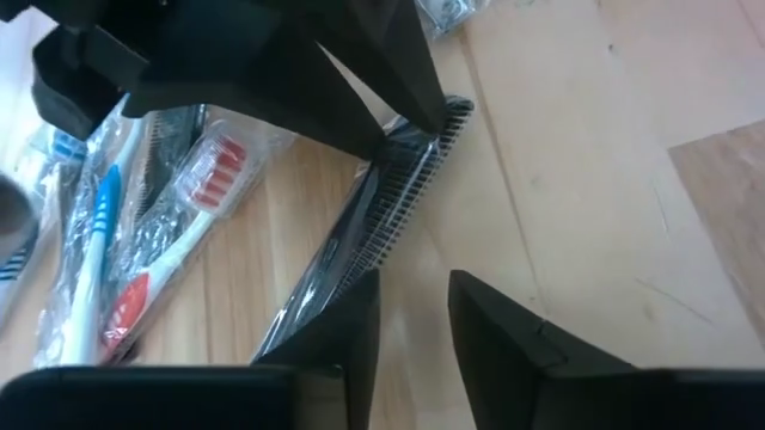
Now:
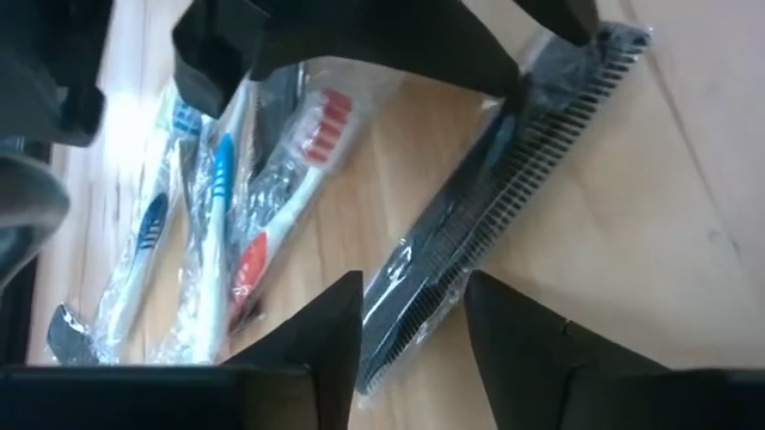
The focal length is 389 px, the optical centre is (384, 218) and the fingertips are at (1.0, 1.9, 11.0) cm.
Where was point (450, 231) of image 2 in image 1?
[335, 267]
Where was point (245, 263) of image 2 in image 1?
[122, 304]
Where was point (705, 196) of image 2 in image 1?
[528, 264]
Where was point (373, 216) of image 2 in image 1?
[261, 261]
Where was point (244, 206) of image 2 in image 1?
[129, 241]
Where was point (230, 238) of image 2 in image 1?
[108, 276]
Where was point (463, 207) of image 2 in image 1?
[344, 246]
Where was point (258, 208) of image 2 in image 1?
[142, 247]
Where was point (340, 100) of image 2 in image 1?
[234, 149]
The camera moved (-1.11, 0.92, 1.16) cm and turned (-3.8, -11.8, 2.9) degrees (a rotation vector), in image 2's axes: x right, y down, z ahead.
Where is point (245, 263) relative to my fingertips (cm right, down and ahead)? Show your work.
In image 1: (122, 304)
Lens distortion: small
Corrected for the turn = (122, 304) rotated by (3.8, 11.8, -2.9) degrees = (231, 280)
Disparity in y = 280 - 263 = 17 px
Pixels from centre = 280 - 218 = 62 px
Depth = (focal length * move down - pixels from centre * move ahead) / disparity = (389 * 0.92 - 62 * 1.16) / 17 = (357.88 - 71.92) / 17 = 285.96 / 17 = 16.8 cm
Right of the camera = (x - centre x) * depth / focal length = (245 - 384) * 16.8 / 389 = -6.0 cm
Down from the camera = (y - centre y) * depth / focal length = (263 - 218) * 16.8 / 389 = 1.9 cm
From the fingertips = (right, down, depth) - fingertips = (-6.0, 1.9, 16.8) - (1.0, 1.9, 11.0) = (-7.0, 0.0, 5.8) cm
Between the fingers? no
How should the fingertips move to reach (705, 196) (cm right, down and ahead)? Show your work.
In image 1: (528, 264)
Lens distortion: small
Corrected for the turn = (528, 264) rotated by (3.8, 11.8, -2.9) degrees = (629, 231)
Disparity in x = 629 - 705 = -76 px
Pixels from centre = 629 - 384 = 245 px
Depth = (focal length * move right - pixels from centre * move ahead) / disparity = (389 * (-1.11) - 245 * 1.16) / (-76) = (-431.79 - 284.2) / (-76) = -715.99 / (-76) = 9.4 cm
Right of the camera = (x - centre x) * depth / focal length = (705 - 384) * 9.4 / 389 = 7.8 cm
Down from the camera = (y - centre y) * depth / focal length = (196 - 218) * 9.4 / 389 = -0.5 cm
From the fingertips = (right, down, depth) - fingertips = (7.8, -0.5, 9.4) - (1.0, 1.9, 11.0) = (6.8, -2.4, -1.6) cm
Between the fingers? no
